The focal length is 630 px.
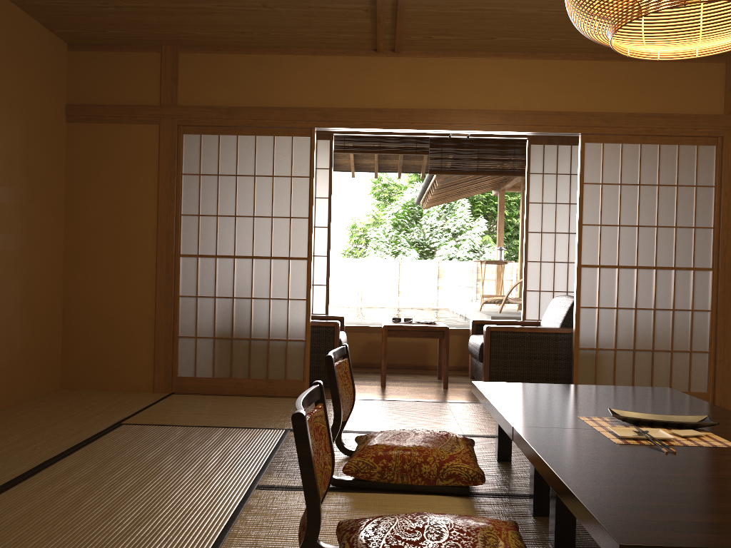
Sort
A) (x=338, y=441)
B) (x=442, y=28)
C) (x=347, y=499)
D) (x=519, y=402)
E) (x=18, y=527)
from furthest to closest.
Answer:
(x=442, y=28)
(x=338, y=441)
(x=519, y=402)
(x=347, y=499)
(x=18, y=527)

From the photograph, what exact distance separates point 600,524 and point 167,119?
4.10 m

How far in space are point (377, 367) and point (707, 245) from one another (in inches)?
180

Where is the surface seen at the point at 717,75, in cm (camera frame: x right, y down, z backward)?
(248, -149, -446)

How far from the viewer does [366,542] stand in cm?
172

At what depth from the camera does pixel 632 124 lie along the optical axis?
4.46 m

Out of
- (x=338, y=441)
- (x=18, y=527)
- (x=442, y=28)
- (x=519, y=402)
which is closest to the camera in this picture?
(x=18, y=527)

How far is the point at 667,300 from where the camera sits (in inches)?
307

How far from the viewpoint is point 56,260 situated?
176 inches

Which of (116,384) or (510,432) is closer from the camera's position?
(510,432)

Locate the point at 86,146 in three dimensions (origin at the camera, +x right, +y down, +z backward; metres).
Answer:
(-2.02, -1.01, -4.57)

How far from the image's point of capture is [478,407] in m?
4.35

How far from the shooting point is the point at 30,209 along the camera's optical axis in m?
4.14

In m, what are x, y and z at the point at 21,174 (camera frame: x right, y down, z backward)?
(-2.19, -0.71, -4.03)

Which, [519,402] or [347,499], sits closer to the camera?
[347,499]

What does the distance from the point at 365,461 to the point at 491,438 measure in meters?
1.17

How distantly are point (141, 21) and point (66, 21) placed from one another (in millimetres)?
503

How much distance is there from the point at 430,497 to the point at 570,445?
0.73 metres

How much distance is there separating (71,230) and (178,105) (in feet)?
3.92

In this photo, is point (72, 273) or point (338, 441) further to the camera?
point (72, 273)

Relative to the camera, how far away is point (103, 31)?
4.30 meters

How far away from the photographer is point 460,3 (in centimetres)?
372

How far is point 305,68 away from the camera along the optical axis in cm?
453
